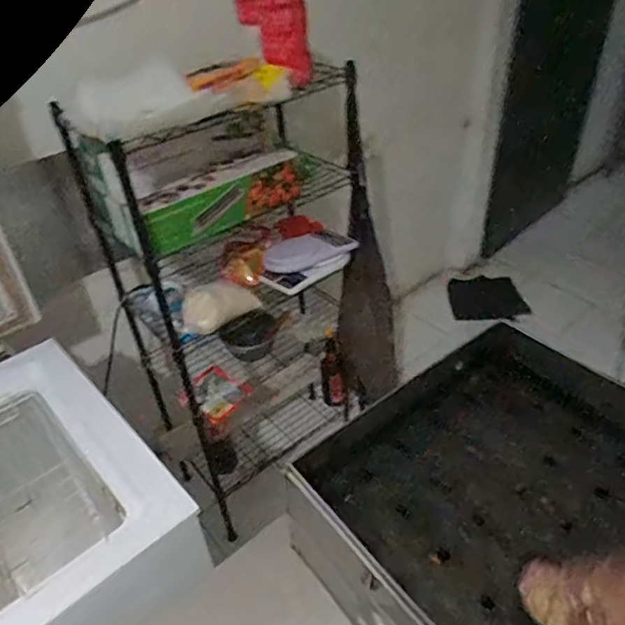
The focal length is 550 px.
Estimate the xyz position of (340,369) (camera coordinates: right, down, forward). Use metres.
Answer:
(0.085, 0.176, 1.709)

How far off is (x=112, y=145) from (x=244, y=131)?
339mm

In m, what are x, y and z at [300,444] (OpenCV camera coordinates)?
(-0.036, 0.417, 1.741)

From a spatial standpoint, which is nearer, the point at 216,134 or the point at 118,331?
the point at 216,134

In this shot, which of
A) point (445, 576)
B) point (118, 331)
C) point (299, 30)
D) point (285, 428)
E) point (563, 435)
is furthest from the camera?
point (285, 428)

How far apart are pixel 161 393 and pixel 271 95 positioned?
0.874m

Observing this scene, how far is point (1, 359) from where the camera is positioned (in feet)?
3.671

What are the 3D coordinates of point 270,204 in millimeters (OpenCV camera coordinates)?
(-88, -229, 1173)

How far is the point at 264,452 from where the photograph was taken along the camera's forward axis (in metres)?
1.672

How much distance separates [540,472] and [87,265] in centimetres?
118.0

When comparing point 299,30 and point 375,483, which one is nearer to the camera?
point 375,483

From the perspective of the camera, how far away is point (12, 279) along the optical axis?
1073mm

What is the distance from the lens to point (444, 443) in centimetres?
71.5

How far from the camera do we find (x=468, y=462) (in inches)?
27.67

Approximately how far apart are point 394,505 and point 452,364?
194 mm

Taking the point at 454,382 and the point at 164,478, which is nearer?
the point at 454,382

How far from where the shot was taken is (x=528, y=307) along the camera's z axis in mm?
2449

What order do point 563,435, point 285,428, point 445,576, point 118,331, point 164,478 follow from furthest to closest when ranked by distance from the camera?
point 285,428, point 118,331, point 164,478, point 563,435, point 445,576

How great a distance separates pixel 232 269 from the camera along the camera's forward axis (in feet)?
4.430

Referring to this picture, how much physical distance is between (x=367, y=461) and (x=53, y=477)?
2.526 feet

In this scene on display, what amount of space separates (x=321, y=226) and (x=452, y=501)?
835mm

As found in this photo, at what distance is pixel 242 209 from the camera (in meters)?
1.147

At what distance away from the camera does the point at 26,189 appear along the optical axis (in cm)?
128.7
